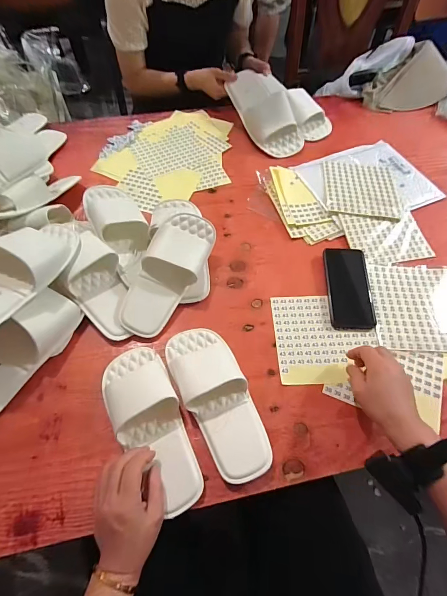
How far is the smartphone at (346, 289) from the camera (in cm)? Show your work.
Opposite edges: (344, 249), (354, 331)
Actual size across the line of sight ≈ 14.9 cm
Size in the image = √((354 - 344)² + (331 - 249)²) = 83 px
Focal length ≈ 320 px
Distance = focal length · actual size / size in the image = 320 · 14.9 / 83 = 57.4 cm
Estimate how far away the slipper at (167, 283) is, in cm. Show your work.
Opposite edges: (197, 215), (134, 335)
Actual size across the line of sight ≈ 23.1 cm
Size in the image = √((197 - 134)² + (335 - 215)²) = 136 px
Distance = focal length · actual size / size in the image = 320 · 23.1 / 136 = 54.4 cm
